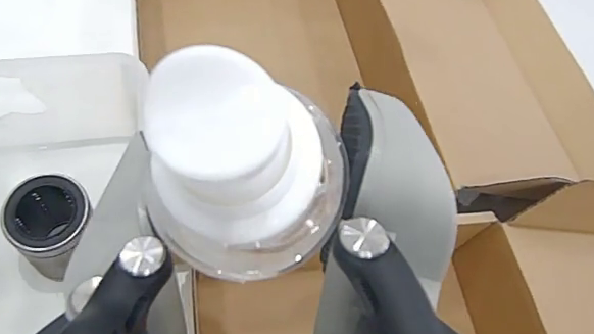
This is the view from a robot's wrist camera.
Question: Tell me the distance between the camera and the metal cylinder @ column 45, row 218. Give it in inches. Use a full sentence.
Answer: The depth at the metal cylinder @ column 45, row 218 is 12.8 in.

